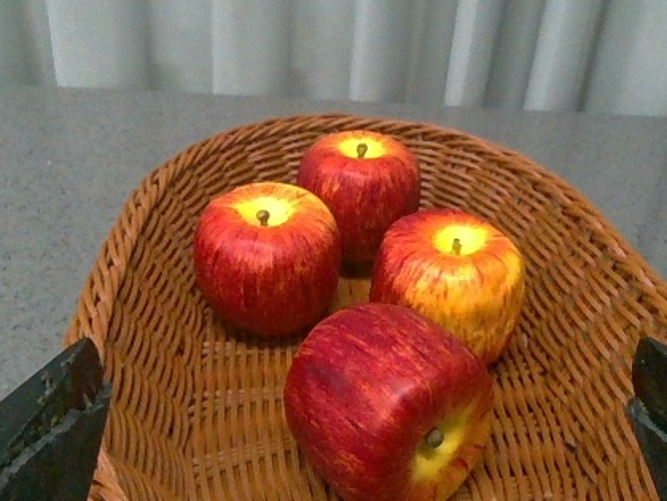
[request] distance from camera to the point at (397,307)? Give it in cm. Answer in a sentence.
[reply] The point at (397,307) lies at roughly 23.4 centimeters from the camera.
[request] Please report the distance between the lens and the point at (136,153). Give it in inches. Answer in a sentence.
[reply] Relative to the camera, the point at (136,153) sits at a depth of 20.0 inches.
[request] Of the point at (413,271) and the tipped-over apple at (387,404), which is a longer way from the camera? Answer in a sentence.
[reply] Of the point at (413,271) and the tipped-over apple at (387,404), the one with the larger depth is the point at (413,271).
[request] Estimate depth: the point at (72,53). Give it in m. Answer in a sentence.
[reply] From the lens, the point at (72,53) is about 0.618 meters away.
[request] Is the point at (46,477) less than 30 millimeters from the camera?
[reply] no
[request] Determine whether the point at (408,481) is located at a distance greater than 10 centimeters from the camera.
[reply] yes
